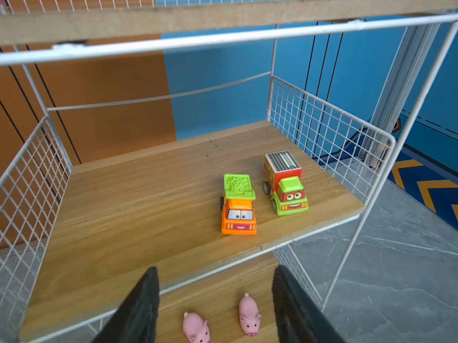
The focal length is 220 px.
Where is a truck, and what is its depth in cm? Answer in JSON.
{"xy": [282, 185], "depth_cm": 19.9}
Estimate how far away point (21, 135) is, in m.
0.40
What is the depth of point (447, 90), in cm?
50.6
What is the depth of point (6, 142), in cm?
39.9
